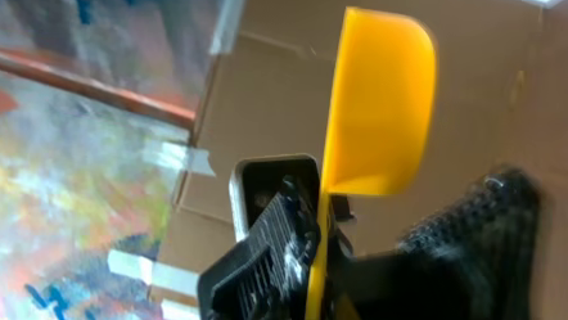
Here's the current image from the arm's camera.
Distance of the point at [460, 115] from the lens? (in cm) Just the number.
82.5

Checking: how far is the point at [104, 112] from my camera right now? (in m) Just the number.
0.888

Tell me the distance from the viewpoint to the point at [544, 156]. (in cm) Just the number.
64.9

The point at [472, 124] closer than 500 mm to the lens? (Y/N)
N.

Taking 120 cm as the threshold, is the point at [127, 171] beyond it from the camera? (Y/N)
N.

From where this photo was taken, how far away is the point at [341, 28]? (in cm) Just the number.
84.1

